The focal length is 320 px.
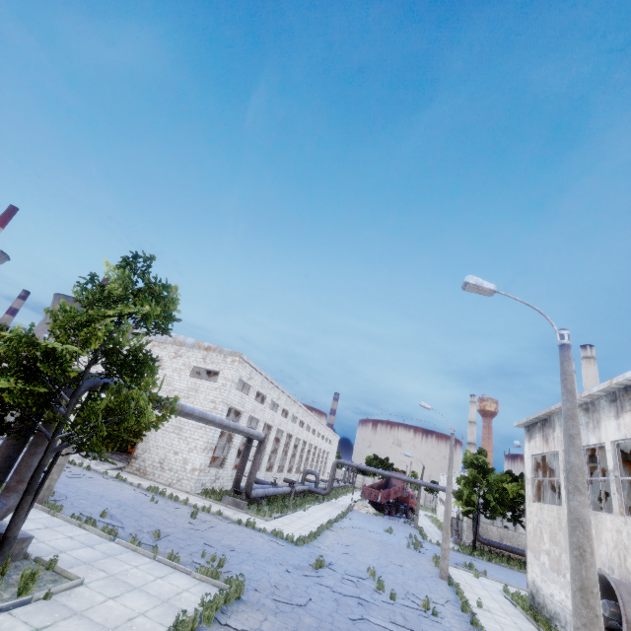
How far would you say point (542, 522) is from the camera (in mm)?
17109

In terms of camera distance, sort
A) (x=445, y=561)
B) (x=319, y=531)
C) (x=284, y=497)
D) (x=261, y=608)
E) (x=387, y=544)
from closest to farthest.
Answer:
(x=261, y=608) → (x=445, y=561) → (x=319, y=531) → (x=387, y=544) → (x=284, y=497)

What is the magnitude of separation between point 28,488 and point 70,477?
1435cm

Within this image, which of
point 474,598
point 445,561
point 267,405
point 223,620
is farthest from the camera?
point 267,405

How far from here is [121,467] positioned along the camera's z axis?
1004 inches

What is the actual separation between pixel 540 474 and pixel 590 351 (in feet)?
159

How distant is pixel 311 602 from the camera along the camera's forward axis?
11227mm

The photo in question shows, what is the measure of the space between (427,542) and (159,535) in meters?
28.1

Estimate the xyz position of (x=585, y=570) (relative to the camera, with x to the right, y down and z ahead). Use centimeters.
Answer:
(506, 478, 592)

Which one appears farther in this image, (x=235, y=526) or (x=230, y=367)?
(x=230, y=367)

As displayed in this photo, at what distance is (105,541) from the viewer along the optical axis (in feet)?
38.1

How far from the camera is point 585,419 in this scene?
14484 mm

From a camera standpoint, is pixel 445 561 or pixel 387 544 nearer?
pixel 445 561

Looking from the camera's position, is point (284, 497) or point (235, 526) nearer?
point (235, 526)

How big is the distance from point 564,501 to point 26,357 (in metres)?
22.2

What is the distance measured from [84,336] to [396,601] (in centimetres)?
1600

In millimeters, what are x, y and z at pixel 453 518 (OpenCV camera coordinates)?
(17301, 25487, 39688)

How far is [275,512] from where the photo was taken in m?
25.1

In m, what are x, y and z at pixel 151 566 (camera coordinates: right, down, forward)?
(-5.57, 8.51, 10.70)

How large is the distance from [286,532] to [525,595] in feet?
49.2

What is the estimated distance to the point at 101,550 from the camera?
1085 cm

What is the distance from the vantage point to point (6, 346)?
7.97 metres

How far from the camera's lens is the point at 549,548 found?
16047mm
